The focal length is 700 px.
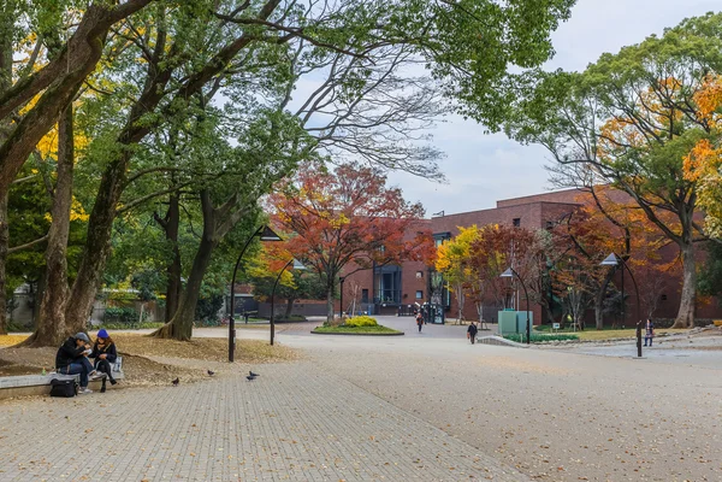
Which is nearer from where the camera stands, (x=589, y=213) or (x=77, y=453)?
(x=77, y=453)

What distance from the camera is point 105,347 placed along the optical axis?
12445 millimetres

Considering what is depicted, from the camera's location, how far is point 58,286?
1474cm

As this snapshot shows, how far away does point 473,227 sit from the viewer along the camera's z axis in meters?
50.5

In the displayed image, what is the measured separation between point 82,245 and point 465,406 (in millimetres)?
23571

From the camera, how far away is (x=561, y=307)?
4712 cm

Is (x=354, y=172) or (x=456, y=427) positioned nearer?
(x=456, y=427)

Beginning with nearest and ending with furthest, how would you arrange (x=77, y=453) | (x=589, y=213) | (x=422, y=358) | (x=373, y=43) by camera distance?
(x=77, y=453), (x=373, y=43), (x=422, y=358), (x=589, y=213)

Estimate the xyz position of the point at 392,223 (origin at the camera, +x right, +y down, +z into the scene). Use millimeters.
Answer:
(1771, -969, 38781)

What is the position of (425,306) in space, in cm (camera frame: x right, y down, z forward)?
(502, 512, 5450)

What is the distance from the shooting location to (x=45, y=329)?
47.8 ft

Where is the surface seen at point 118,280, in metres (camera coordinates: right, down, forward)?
(-13.61, 2.19, 39.19)

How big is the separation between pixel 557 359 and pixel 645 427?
1271 centimetres

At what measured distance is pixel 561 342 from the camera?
28734 millimetres

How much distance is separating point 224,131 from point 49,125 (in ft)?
18.4

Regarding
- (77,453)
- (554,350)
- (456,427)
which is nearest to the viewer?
(77,453)

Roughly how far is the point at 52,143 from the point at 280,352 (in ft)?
32.8

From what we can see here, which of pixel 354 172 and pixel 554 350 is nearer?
pixel 554 350

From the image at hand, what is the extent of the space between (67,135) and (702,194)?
18.2 m

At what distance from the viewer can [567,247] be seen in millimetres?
42438

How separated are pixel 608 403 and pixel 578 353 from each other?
1352 centimetres

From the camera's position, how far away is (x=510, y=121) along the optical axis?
12344 millimetres

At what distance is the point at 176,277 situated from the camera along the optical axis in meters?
24.1
